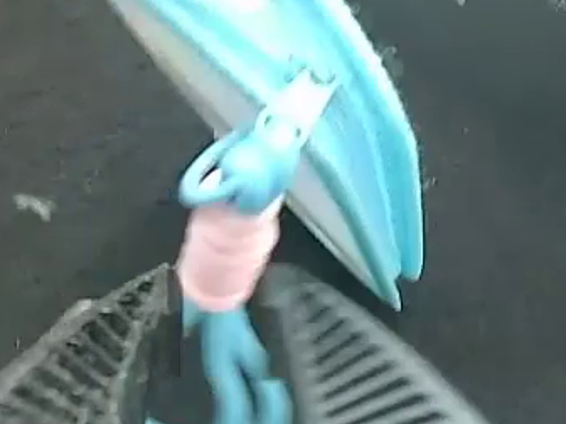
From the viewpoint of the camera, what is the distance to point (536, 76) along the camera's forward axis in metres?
0.425

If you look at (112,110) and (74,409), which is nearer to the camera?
(74,409)

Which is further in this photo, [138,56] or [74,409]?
[138,56]

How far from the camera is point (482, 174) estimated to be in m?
0.378

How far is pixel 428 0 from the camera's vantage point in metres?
0.441

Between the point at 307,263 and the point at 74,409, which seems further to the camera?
the point at 307,263

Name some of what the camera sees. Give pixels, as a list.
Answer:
- bead (223,246)

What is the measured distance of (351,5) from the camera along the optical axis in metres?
0.424

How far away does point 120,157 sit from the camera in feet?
1.095

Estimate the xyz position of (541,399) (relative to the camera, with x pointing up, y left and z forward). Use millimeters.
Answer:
(-75, -104, 321)

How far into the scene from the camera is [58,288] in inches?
11.61

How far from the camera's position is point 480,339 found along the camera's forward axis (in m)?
0.330

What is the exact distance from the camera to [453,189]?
1.209 ft

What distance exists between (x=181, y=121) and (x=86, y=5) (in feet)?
0.285

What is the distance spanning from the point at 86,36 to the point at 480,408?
246 millimetres

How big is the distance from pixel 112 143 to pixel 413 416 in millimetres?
263

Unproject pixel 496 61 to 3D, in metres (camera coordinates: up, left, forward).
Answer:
(0.084, -0.118, 0.426)

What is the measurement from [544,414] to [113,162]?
0.206m
